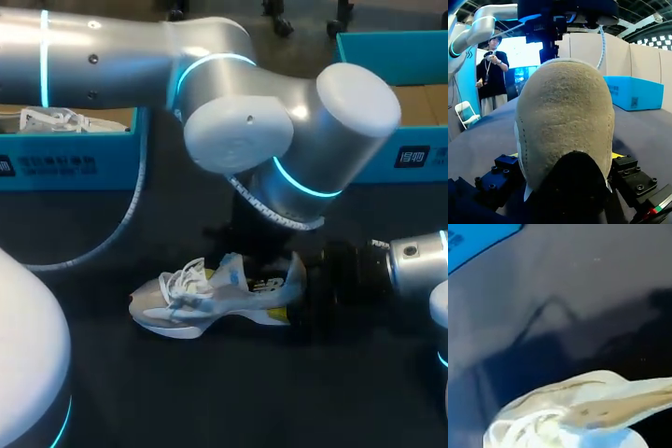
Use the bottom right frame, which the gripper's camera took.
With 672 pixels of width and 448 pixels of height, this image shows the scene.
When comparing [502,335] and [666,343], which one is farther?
[502,335]

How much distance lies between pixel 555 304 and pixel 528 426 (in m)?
0.138

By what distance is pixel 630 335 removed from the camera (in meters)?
0.193

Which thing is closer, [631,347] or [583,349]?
[631,347]

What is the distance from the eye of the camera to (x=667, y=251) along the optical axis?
187 millimetres

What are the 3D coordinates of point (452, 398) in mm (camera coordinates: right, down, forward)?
(-183, 94, 338)

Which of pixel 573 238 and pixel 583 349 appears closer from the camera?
pixel 583 349

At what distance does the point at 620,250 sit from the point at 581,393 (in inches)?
5.92

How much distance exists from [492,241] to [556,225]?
11.9 centimetres

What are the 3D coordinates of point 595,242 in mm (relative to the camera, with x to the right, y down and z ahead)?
(35, -104, 232)

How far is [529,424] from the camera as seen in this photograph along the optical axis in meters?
0.148

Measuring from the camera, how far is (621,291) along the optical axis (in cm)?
20.5

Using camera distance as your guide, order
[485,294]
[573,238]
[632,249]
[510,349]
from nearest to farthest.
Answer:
[632,249] → [573,238] → [510,349] → [485,294]

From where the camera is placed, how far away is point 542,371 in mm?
239

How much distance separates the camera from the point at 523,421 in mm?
150

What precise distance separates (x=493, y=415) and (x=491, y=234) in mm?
262

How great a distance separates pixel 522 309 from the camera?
272mm

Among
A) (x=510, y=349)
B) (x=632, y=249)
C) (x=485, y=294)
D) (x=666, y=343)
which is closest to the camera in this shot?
(x=666, y=343)

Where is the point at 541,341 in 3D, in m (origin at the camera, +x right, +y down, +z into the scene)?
(-0.020, 0.006, 0.247)

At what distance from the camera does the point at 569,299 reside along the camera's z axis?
236mm

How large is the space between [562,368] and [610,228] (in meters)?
0.160

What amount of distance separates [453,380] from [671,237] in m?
0.360

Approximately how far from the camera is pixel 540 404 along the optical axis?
0.158 meters
